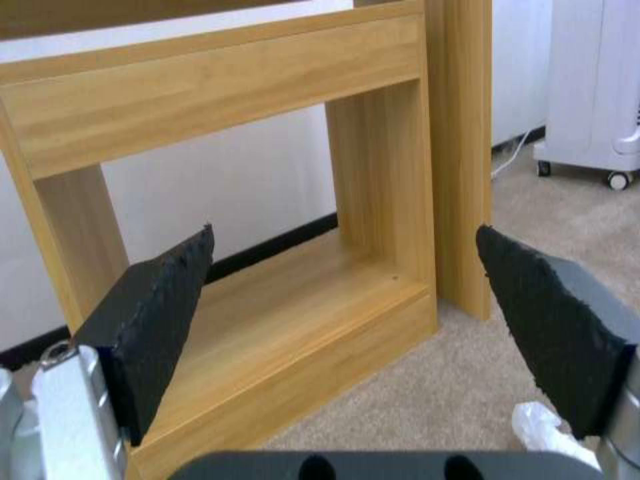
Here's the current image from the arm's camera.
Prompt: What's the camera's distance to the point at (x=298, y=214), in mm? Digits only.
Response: 1155

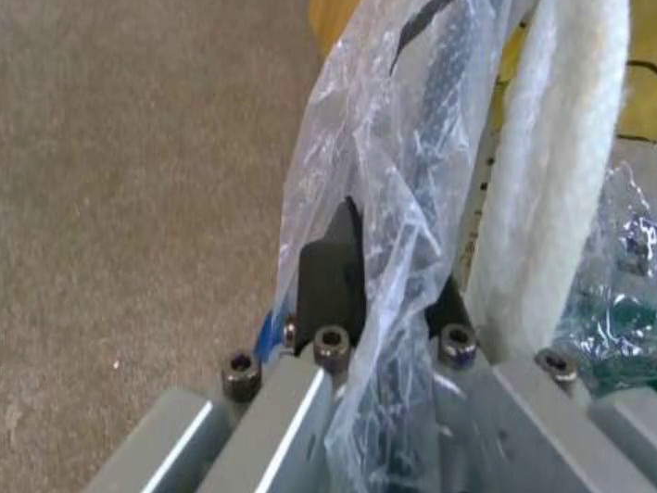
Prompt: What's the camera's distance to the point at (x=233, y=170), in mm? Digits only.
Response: 526

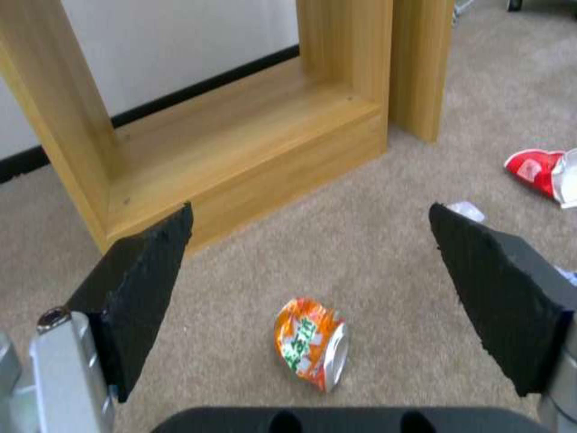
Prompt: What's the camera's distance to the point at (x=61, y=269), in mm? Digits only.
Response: 607

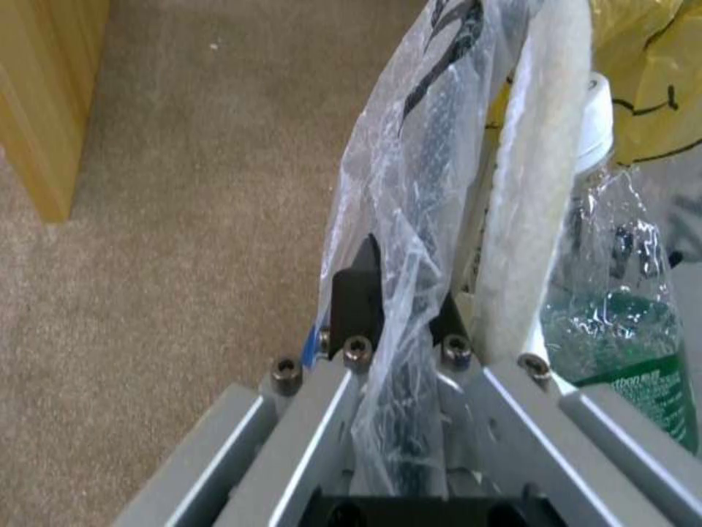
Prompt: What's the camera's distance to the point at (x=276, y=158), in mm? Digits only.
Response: 540

